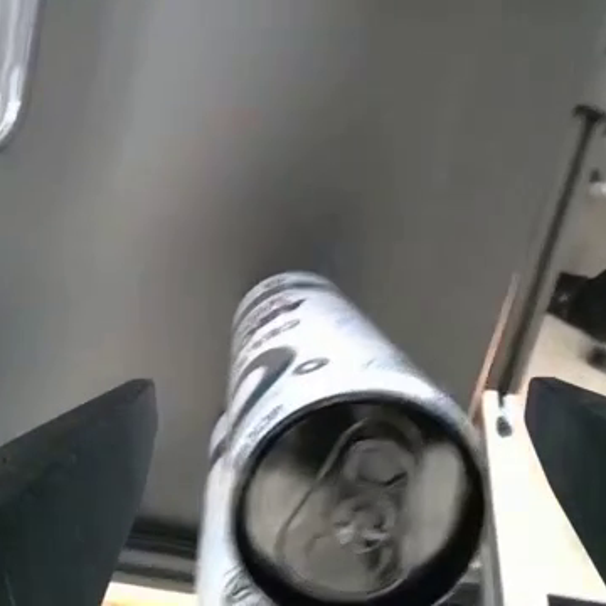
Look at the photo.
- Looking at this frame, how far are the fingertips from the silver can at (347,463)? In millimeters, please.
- 12mm
